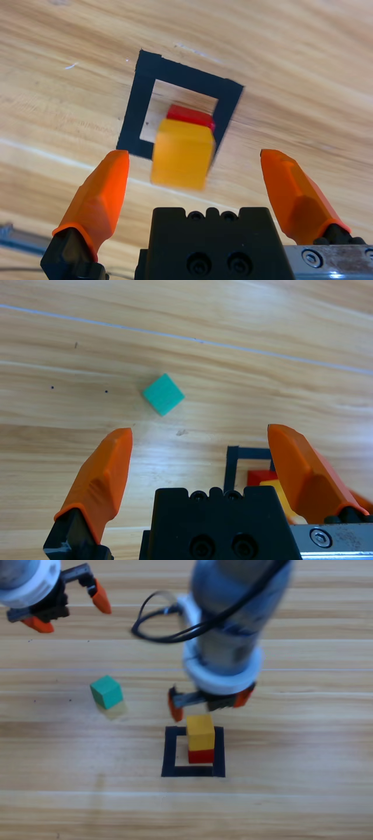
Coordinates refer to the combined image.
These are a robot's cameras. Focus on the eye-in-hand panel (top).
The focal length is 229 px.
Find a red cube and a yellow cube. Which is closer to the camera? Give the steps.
Red cube: pixel (191, 114), depth: about 20.5 cm
Yellow cube: pixel (181, 153), depth: about 15.4 cm
Compare the depths: 15.4 < 20.5
Closer to the camera: yellow cube
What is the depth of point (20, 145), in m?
0.241
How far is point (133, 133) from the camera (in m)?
0.235
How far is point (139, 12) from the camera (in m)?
0.198
